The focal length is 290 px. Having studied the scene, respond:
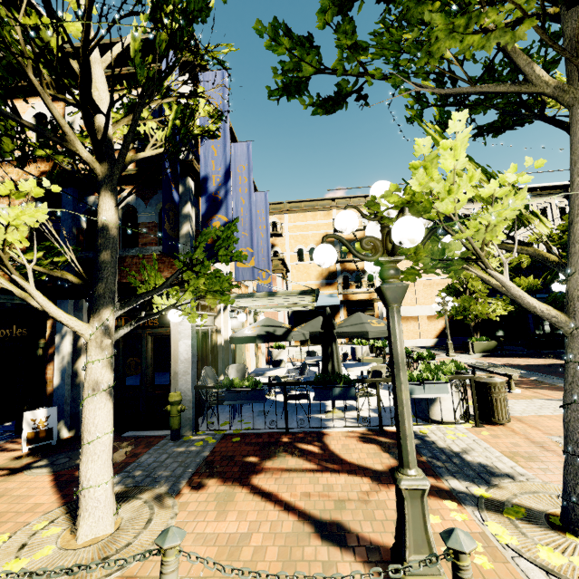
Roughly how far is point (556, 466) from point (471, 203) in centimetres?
2771

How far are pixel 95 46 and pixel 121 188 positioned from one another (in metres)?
2.04

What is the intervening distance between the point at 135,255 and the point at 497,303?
60.2 ft

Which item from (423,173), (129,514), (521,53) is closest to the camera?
(423,173)

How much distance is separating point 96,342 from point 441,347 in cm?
2351

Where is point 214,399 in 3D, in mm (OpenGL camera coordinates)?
(-1773, -2581, -6835)

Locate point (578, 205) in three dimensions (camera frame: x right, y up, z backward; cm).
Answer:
(288, 84, -289)

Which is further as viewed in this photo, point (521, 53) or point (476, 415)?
point (476, 415)

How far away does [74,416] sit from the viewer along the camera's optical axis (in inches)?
267

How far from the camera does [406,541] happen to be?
2.51 m

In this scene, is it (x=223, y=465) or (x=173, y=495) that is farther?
(x=223, y=465)

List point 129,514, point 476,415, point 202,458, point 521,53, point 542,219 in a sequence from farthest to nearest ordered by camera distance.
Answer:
point 476,415 → point 202,458 → point 542,219 → point 129,514 → point 521,53

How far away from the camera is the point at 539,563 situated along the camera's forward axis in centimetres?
264

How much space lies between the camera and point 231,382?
6.27 m

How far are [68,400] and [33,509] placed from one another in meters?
3.32

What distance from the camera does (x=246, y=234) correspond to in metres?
10.1

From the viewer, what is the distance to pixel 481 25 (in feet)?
8.91

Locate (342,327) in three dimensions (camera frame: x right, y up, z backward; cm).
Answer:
(167, -118, -907)

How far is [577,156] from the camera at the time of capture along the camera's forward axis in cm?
287

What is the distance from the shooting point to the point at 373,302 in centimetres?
2287

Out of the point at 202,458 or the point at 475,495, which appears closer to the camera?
the point at 475,495

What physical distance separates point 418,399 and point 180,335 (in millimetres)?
5506

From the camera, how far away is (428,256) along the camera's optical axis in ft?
9.05
